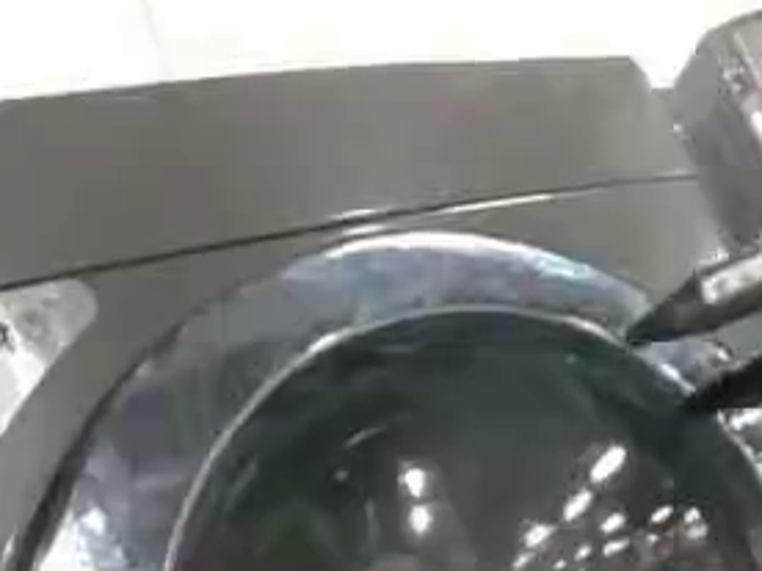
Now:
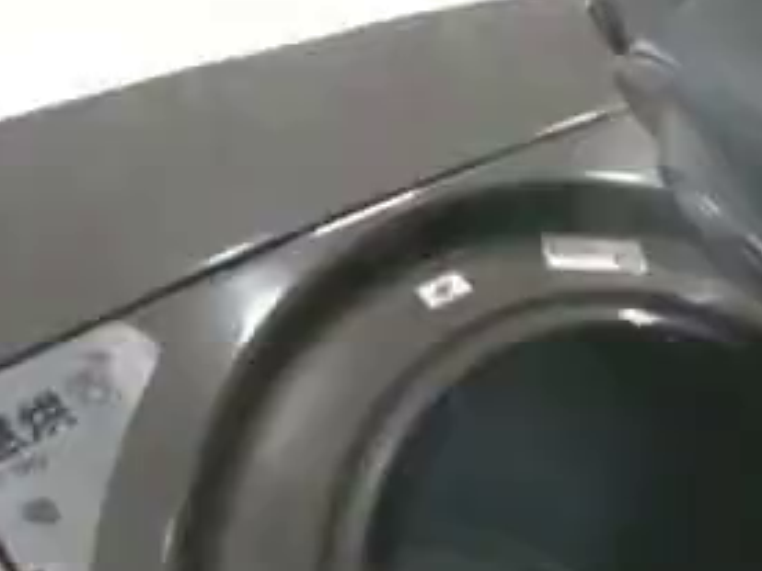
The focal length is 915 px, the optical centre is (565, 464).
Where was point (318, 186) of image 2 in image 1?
[292, 201]
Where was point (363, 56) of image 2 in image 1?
[384, 93]
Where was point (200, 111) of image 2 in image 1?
[216, 118]
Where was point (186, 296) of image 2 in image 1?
[137, 272]
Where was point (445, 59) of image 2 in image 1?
[463, 107]
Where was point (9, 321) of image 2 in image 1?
out of view
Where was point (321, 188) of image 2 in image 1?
[293, 204]
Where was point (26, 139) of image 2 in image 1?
[64, 116]
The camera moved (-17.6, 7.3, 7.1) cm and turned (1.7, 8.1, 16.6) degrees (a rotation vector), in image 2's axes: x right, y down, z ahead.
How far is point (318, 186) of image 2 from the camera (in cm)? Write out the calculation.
In image 1: (292, 201)
Lens distortion: small
With the camera's turn undone = (292, 201) rotated by (-1.7, -8.1, -16.6) degrees = (83, 328)
Shift in x = 83 - 318 = -235 px
Pixels from centre = 83 - 565 = -482 px
Depth = (focal length · move right - pixels from centre · move ahead) / shift = (915 · (-17.6) - (-482) · 7.1) / (-235) = (-16104 - (-3422.2)) / (-235) = -12681.8 / (-235) = 54.0 cm
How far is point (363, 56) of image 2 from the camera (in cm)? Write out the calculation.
In image 1: (384, 93)
Lens distortion: small
With the camera's turn undone = (384, 93) rotated by (-1.7, -8.1, -16.6) degrees = (149, 196)
Shift in x = 149 - 363 = -214 px
Pixels from centre = 149 - 565 = -416 px
Depth = (focal length · move right - pixels from centre · move ahead) / shift = (915 · (-17.6) - (-416) · 7.1) / (-214) = (-16104 - (-2953.6)) / (-214) = -13150.4 / (-214) = 61.5 cm
